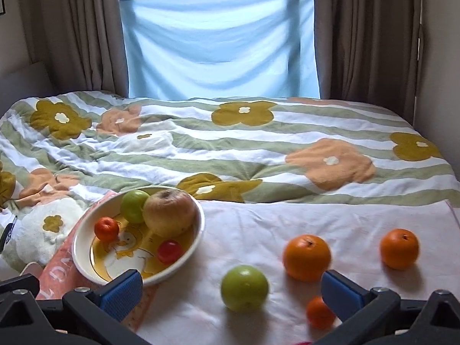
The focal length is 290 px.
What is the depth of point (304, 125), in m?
1.045
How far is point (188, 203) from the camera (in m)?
0.385
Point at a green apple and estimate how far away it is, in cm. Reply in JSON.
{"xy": [244, 288], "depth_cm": 29.1}
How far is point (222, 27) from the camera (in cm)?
134.4
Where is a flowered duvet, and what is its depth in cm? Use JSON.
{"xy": [226, 142], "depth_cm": 99.5}
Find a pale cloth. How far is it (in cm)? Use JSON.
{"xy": [303, 218], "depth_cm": 42.3}
